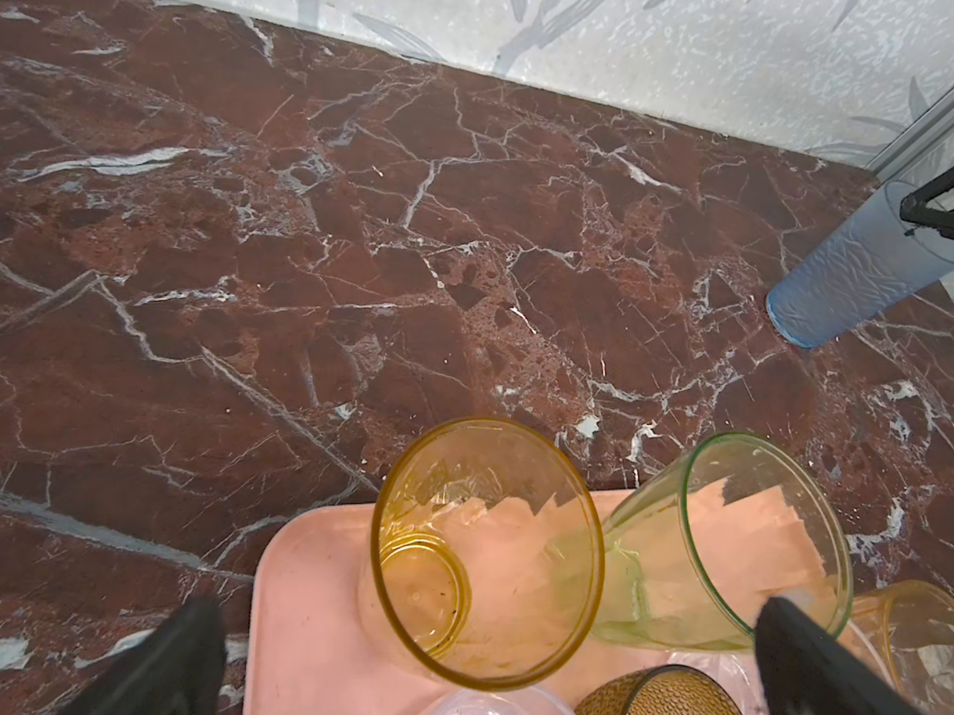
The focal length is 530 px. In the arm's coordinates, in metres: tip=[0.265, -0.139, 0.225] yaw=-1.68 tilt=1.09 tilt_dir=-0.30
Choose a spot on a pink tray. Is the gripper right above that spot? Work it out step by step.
Pink tray: at (328, 699)
Going straight down, the gripper lands at: (341, 686)
Error right in the image ≈ -0.006 m
Error up in the image ≈ -0.005 m
Image right, in the arm's axes = (cos(yaw), sin(yaw)) = (cos(-1.68), sin(-1.68)) = (-0.109, -0.994)
Image up, in the arm's axes = (-sin(yaw), cos(yaw)) = (0.994, -0.109)
Move = error right * image right + error up * image up = -0.006 * (-0.109, -0.994) + (-0.005) * (0.994, -0.109) = (-0.004, 0.007) m
New position = tip + move = (0.265, -0.139) + (-0.004, 0.007) = (0.261, -0.132) m
Length of the move = sqrt((-0.004)^2 + 0.007^2) = 0.008 m
Lined up (within 0.02 m)? 0.008 < 0.02, so yes
